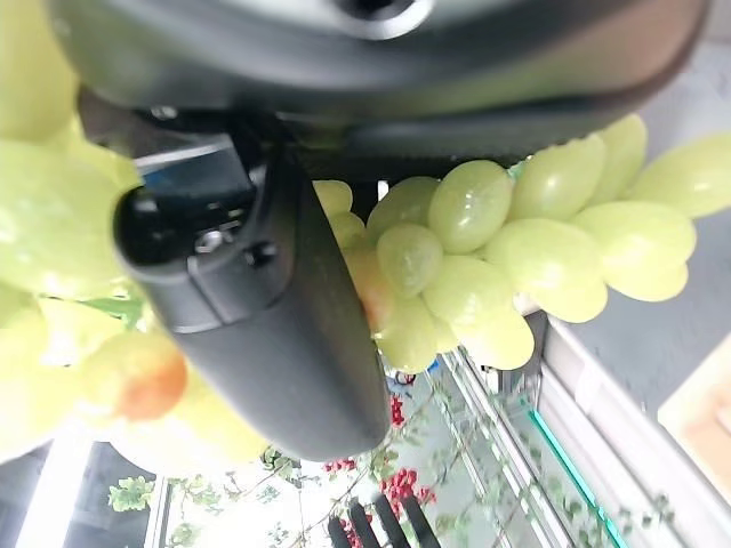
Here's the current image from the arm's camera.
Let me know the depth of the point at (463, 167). 9.0 centimetres
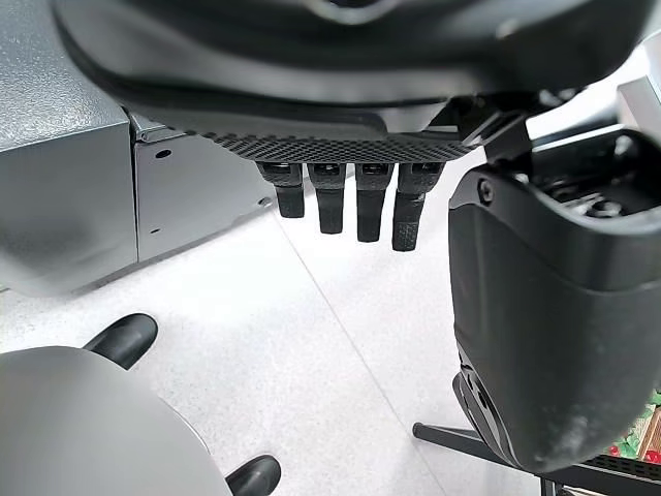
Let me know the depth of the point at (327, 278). 67.4 centimetres
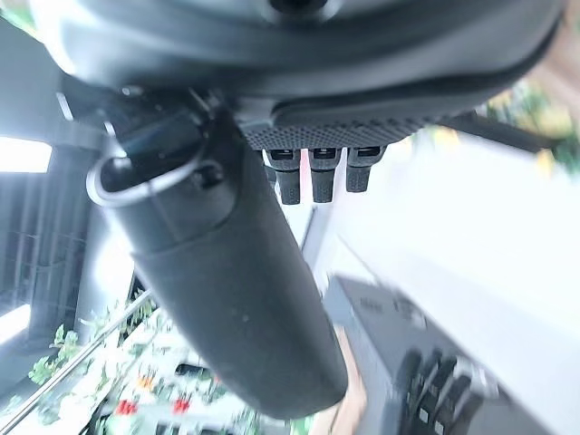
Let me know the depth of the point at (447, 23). 4.5 centimetres
